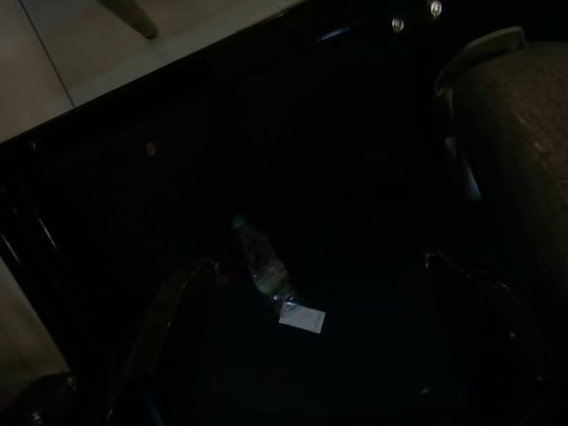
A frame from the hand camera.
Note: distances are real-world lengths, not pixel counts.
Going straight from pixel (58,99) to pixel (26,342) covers 0.559 metres.
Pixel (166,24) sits 0.614 metres from the camera.
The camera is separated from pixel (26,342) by 0.829 metres.
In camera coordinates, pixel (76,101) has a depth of 0.693 metres.
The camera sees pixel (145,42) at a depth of 0.634 metres.
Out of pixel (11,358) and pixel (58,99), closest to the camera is pixel (58,99).
